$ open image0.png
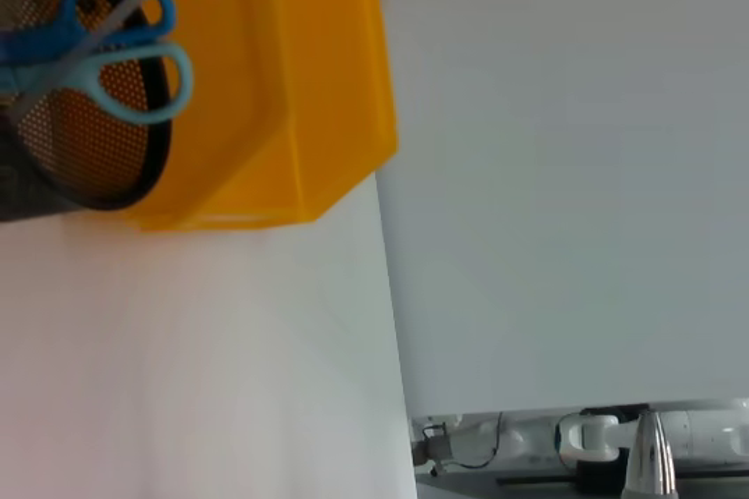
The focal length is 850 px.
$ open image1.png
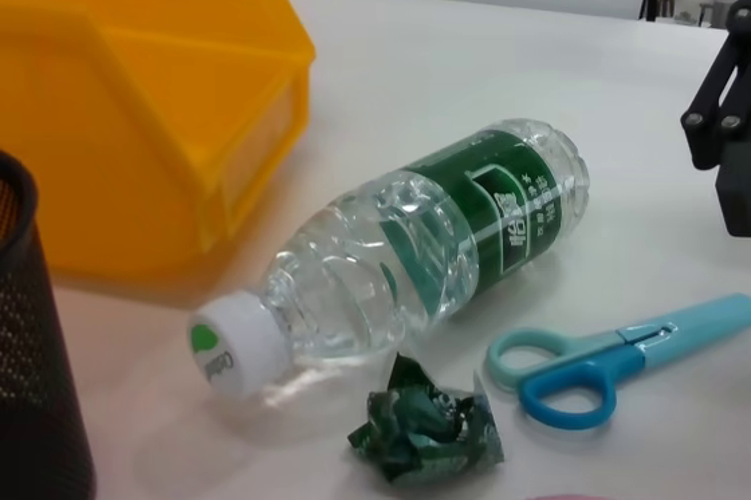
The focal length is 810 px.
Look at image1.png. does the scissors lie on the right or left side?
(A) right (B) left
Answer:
(A)
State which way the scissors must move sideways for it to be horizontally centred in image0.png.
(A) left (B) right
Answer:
(B)
